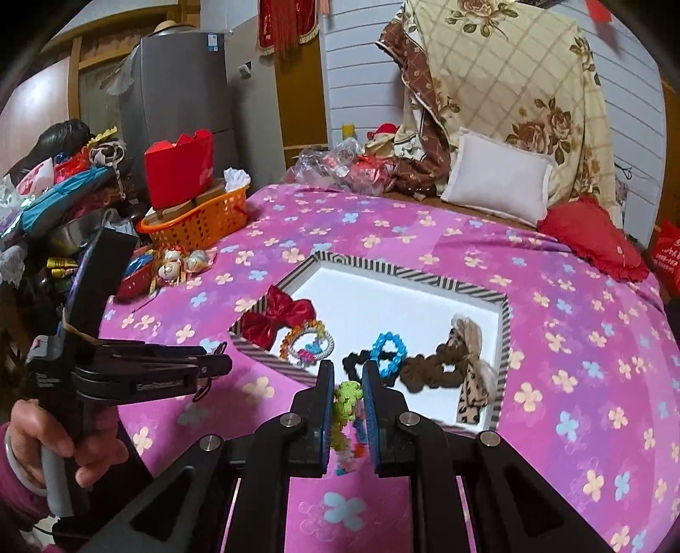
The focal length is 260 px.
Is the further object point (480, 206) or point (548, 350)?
point (480, 206)

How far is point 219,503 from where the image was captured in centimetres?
4.8

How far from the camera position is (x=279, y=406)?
0.881 feet

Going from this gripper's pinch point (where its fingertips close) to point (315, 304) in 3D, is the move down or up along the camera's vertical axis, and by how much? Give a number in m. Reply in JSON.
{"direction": "up", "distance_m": 0.033}

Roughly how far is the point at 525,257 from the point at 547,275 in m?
0.071

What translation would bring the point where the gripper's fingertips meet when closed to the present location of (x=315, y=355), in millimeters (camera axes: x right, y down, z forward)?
(-33, 28, 183)

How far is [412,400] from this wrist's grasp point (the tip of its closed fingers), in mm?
168

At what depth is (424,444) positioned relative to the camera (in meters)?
0.064

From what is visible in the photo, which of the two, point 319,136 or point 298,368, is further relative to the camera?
point 319,136

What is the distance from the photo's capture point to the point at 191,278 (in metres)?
0.500

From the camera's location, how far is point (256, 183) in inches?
64.93

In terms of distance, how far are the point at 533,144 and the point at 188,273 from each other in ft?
4.138

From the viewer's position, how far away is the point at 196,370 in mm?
150

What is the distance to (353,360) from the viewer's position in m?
0.298

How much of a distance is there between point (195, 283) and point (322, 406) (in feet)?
1.650

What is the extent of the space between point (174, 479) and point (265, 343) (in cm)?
29.0

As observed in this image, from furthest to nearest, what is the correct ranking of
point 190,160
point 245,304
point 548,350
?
point 190,160 → point 245,304 → point 548,350

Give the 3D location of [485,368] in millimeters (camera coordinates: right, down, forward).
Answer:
(150, 69, 239)

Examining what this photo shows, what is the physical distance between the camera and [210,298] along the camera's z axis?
1.429ft

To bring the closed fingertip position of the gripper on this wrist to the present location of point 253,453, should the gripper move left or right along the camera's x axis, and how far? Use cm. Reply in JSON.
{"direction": "left", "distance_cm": 2.5}

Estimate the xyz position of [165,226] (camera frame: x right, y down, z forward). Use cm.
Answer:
(-39.6, -16.9, 47.5)

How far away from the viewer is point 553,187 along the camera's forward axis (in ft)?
2.307

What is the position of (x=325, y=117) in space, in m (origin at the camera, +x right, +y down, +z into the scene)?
(-0.087, -0.982, 1.144)

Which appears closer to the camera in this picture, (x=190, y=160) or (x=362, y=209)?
(x=190, y=160)

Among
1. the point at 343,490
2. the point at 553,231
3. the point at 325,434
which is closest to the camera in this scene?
the point at 325,434

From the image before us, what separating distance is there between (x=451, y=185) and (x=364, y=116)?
60.2 cm

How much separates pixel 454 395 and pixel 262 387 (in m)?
0.221
